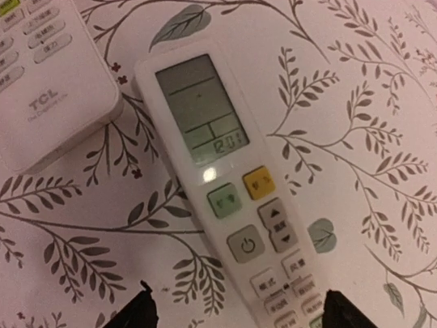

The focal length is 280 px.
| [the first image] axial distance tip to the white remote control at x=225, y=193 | 0.04 metres |
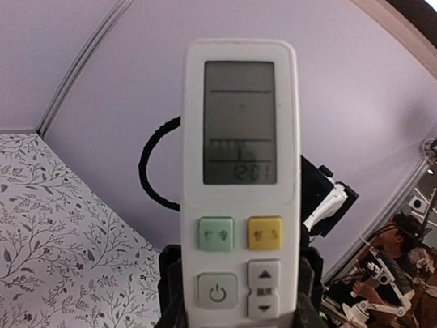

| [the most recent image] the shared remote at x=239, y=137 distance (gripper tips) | 0.06 metres |
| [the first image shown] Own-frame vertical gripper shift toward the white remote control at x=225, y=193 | up |
